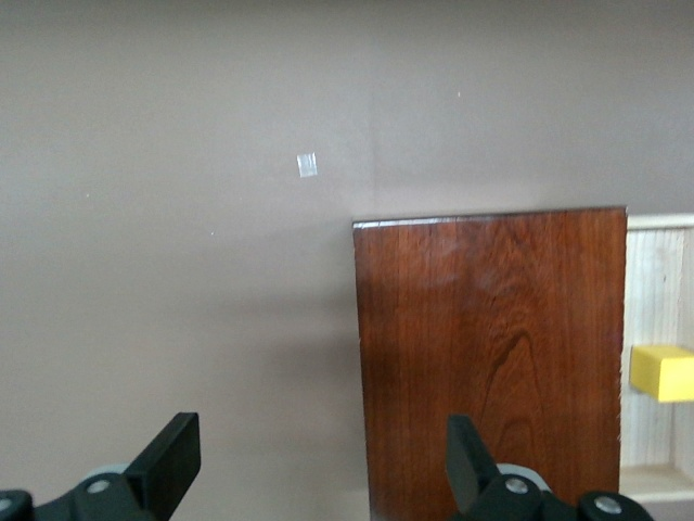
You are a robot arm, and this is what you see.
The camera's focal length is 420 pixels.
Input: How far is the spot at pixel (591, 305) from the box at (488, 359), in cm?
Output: 11.0
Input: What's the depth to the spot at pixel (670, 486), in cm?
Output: 49.1
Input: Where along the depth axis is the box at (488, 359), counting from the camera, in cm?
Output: 40.5
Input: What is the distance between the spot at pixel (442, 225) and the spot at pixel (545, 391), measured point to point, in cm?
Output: 19.4
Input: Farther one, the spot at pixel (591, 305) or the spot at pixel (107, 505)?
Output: spot at pixel (591, 305)
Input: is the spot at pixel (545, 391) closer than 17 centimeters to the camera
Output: no
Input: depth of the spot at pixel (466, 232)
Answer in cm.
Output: 38.8
